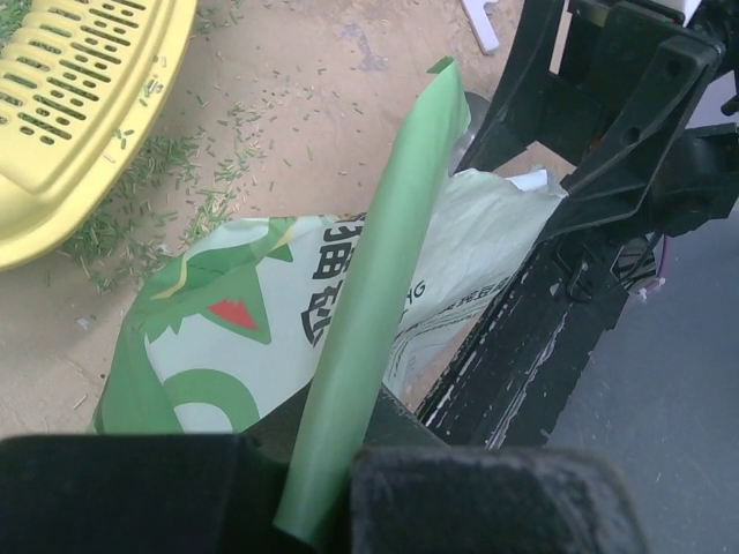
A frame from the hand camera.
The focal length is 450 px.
Q: Between the spot at pixel <494, 246> and the spot at pixel <137, 28>, which is further from where the shot was taken?
A: The spot at pixel <137, 28>
Q: In terms of distance from the camera, by what margin does the spot at pixel <168, 17> exceed the spot at pixel <230, 306>?
A: Roughly 8.5cm
Q: What's the as-the-crow-flies distance from the spot at pixel <104, 275> to the spot at pixel <494, 246>?
A: Roughly 25.7cm
Q: Is the spot at pixel <693, 305> less than 90cm out from the lens?
A: Yep
Q: What's the distance from my viewpoint to the spot at pixel <104, 275>?
A: Roughly 30.0cm
